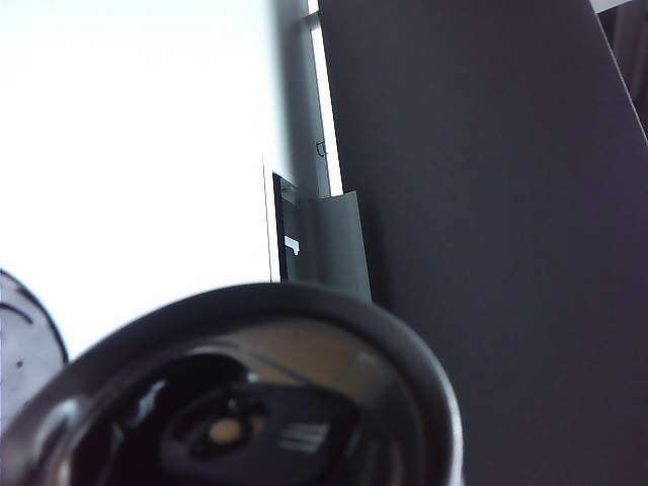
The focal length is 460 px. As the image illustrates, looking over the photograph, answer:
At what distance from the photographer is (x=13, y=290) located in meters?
0.121

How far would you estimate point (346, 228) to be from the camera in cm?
50.9

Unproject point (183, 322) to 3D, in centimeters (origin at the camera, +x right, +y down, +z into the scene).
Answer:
(-2.1, 1.2, 6.8)

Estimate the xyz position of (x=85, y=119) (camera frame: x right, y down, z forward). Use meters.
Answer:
(-0.146, -0.073, 0.278)

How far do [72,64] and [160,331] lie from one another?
0.910 ft

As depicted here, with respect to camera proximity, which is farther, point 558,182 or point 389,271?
point 389,271

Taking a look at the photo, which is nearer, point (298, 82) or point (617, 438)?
point (617, 438)

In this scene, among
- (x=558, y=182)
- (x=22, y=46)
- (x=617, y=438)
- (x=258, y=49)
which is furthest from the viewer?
(x=258, y=49)

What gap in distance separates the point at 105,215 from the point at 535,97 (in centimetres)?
41.5

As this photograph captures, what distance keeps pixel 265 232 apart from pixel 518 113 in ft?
0.936

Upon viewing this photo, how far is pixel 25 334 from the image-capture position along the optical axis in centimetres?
12.7

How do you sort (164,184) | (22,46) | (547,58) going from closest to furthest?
(22,46)
(164,184)
(547,58)

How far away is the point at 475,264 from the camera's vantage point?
456 millimetres

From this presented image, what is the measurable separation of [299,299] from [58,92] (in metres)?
0.265

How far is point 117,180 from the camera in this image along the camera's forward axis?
0.946ft

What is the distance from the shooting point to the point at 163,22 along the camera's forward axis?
14.62 inches

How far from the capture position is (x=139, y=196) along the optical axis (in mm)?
301

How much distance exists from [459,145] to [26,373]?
0.453 m

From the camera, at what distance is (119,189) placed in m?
0.287

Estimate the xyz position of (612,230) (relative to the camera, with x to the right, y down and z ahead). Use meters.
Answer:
(0.248, -0.010, 0.407)

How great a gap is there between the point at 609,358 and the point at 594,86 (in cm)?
25.6

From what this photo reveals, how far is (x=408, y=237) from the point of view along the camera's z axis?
0.499m

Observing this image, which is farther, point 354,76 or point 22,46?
point 354,76
